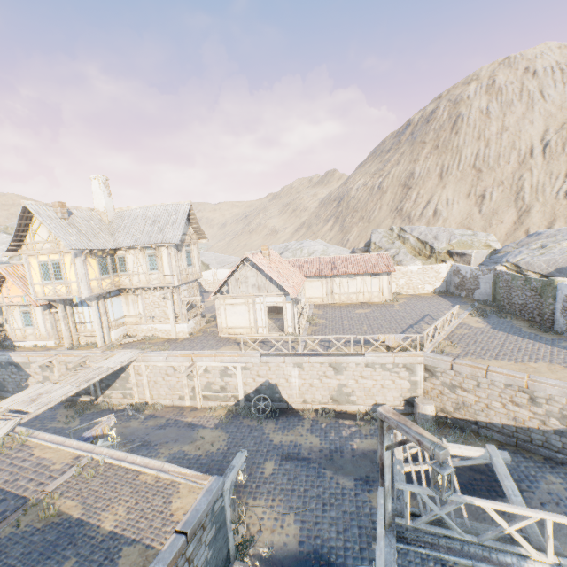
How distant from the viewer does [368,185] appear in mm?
75500

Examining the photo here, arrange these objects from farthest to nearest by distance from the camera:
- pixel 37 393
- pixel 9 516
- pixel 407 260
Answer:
pixel 407 260
pixel 37 393
pixel 9 516

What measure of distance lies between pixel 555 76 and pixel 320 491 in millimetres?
91612

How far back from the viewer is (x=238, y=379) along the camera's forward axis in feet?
56.2

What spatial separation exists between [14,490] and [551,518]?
13.6 metres

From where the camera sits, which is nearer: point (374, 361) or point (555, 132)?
point (374, 361)

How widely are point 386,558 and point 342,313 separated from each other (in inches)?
757

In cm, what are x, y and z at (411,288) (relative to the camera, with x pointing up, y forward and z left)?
(-51, 2995, -1353)

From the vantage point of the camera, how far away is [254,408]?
1673 cm

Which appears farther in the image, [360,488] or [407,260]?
[407,260]

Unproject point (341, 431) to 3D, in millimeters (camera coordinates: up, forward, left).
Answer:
(-7684, 14680, -3005)

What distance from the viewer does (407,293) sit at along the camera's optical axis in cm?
3011

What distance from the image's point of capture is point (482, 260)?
29594 millimetres

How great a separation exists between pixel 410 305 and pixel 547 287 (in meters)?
9.59

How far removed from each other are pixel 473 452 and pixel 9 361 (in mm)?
27448

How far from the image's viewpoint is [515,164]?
5072 cm

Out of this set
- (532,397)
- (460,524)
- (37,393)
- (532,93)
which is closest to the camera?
(460,524)

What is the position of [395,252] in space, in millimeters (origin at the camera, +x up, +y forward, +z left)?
(3666, 34000, -13441)

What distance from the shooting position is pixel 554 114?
180ft

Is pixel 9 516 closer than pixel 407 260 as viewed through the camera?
Yes

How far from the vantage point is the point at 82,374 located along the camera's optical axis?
15.5 metres

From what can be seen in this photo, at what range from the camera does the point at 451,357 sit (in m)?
14.6

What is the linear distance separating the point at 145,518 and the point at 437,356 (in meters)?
14.0
